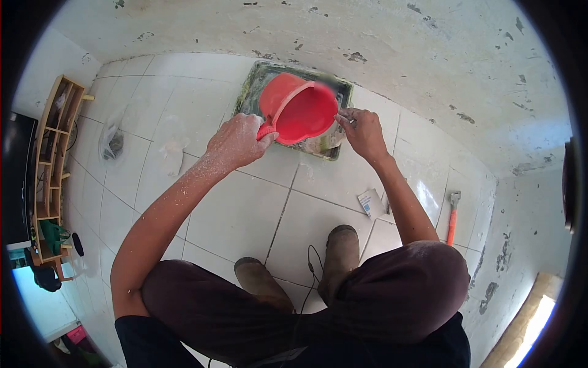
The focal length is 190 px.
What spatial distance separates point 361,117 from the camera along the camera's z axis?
1.061 ft

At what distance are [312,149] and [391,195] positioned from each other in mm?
303

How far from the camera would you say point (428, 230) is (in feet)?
0.94

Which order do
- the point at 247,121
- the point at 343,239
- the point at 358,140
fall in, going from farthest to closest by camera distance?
the point at 343,239 → the point at 358,140 → the point at 247,121

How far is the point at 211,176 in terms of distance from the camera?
262 millimetres

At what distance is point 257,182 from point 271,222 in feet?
0.43

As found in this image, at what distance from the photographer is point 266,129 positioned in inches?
13.65

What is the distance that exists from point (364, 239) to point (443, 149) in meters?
0.51

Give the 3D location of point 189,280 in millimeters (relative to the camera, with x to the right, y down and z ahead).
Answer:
(-162, 154, 244)

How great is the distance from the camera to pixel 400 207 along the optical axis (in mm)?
322

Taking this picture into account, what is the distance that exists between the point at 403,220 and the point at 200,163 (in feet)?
1.26

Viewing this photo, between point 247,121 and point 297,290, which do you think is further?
point 297,290

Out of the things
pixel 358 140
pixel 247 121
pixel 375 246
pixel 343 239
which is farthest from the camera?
pixel 375 246

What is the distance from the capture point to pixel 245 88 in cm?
53.8

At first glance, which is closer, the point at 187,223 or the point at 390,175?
the point at 390,175

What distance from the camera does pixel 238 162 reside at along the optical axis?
0.958ft

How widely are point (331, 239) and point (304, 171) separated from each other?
22.4 centimetres

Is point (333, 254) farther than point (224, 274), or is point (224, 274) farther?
point (224, 274)

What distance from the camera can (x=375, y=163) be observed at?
0.33 metres

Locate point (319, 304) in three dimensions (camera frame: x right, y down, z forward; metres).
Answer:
(0.083, 0.344, 0.461)

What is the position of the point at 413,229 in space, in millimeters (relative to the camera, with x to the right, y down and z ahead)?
(236, 87, 301)

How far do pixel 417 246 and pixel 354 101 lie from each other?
1.830 feet

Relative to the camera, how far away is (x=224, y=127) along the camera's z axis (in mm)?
300
